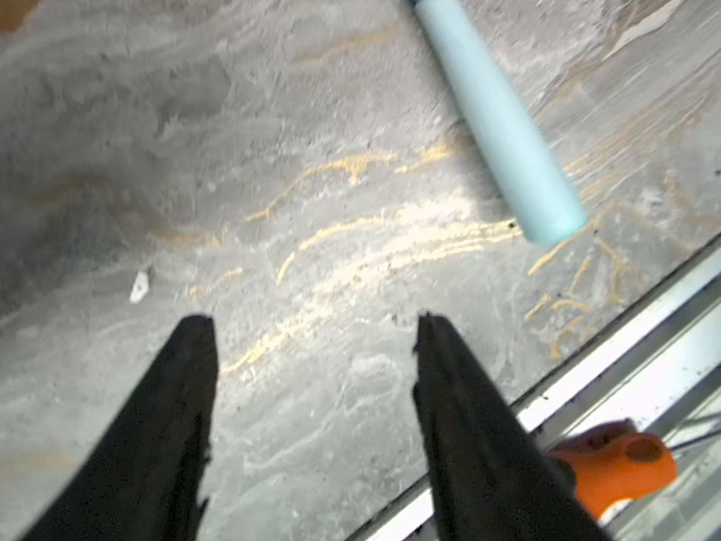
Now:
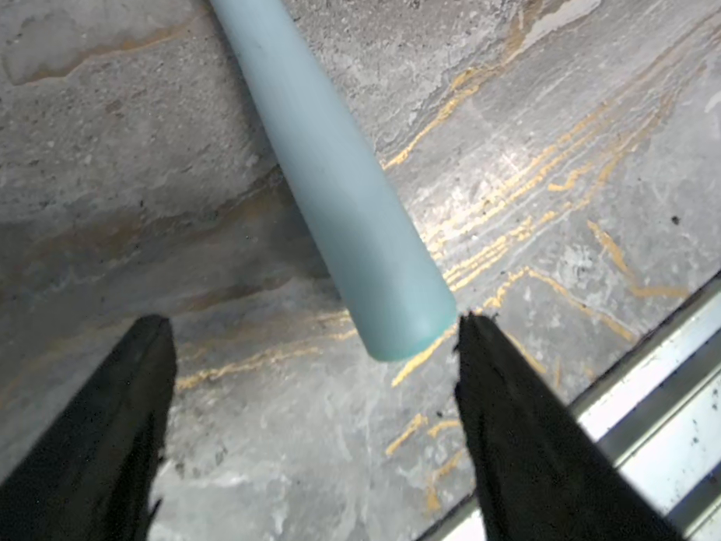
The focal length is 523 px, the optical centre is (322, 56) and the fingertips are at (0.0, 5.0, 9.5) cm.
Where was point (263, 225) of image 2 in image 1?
[445, 162]
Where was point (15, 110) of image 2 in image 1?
[290, 80]
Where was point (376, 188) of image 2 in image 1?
[532, 134]
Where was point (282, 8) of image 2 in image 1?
[467, 18]
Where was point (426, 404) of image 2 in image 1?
[550, 288]
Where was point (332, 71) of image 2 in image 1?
[493, 61]
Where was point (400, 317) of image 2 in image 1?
[549, 216]
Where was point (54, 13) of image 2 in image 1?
[312, 18]
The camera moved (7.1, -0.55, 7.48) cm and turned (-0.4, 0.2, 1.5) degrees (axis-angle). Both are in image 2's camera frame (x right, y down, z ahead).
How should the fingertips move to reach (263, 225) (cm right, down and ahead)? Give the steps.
In image 1: (445, 162)
Lens distortion: small
Corrected for the turn = (445, 162) rotated by (0.4, -0.2, -1.5) degrees = (446, 155)
Shift in x = 446 − 263 = 183 px
Pixels from centre = 446 − 322 = 124 px
Depth = (focal length × move right − pixels from centre × move ahead) ÷ shift = (523 × 7.1 − 124 × 7.48) ÷ 183 = (3713.3 − 927.52) ÷ 183 = 2785.78 ÷ 183 = 15.2 cm
Right of the camera ≈ -1.7 cm
Down from the camera ≈ 4.6 cm
Offset = (right, down, depth) − fingertips = (-1.7, 4.6, 15.2) − (0.0, 5.0, 9.5) = (-1.7, -0.4, 5.7) cm
If I closed now, would that point be between the fingertips? no
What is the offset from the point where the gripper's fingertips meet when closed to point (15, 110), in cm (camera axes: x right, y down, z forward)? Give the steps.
In image 1: (290, 80)
Lens distortion: small
Corrected for the turn = (290, 80) rotated by (0.4, -0.2, -1.5) degrees = (289, 77)
Shift in x = 289 − 15 = 274 px
Pixels from centre = 289 − 322 = -33 px
Depth = (focal length × move right − pixels from centre × move ahead) ÷ shift = (523 × 7.1 − (-33) × 7.48) ÷ 274 = (3713.3 − (-246.84)) ÷ 274 = 3960.14 ÷ 274 = 14.5 cm
Right of the camera = (x − centre x) × depth ÷ focal length = (15 − 322) × 14.5 ÷ 523 = -8.5 cm
Down from the camera = (y − centre y) × depth ÷ focal length = (110 − 56) × 14.5 ÷ 523 = 1.5 cm
Offset = (right, down, depth) − fingertips = (-8.5, 1.5, 14.5) − (0.0, 5.0, 9.5) = (-8.5, -3.5, 5.0) cm
If I closed now, would that point be between the fingertips? no
